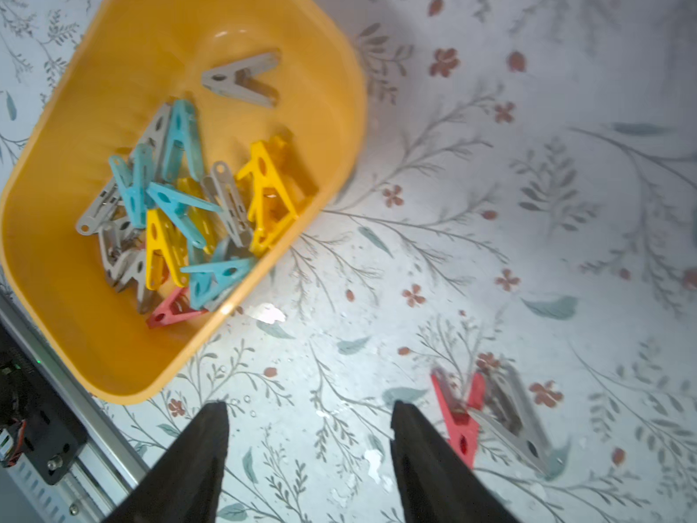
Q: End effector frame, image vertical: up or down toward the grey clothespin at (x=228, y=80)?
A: up
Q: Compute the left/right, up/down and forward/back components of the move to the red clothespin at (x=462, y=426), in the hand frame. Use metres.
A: right 0.095 / down 0.083 / forward 0.058
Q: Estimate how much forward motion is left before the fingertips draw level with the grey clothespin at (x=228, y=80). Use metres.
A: 0.170
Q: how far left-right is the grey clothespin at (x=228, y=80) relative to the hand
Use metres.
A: left 0.057
